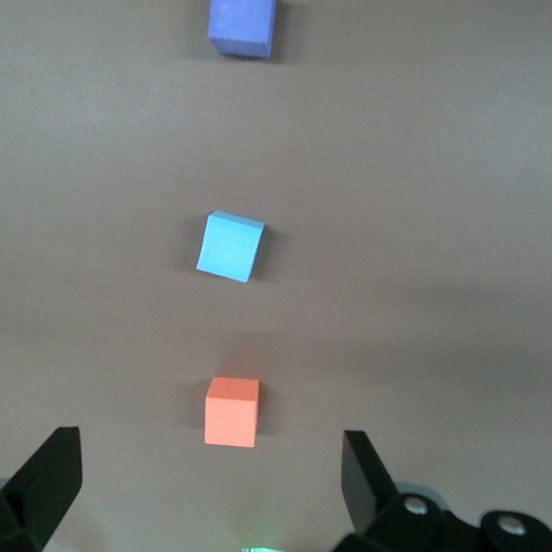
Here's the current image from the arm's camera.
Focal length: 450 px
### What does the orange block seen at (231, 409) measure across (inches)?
2.5 inches

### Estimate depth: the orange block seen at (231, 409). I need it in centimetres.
54.1 centimetres

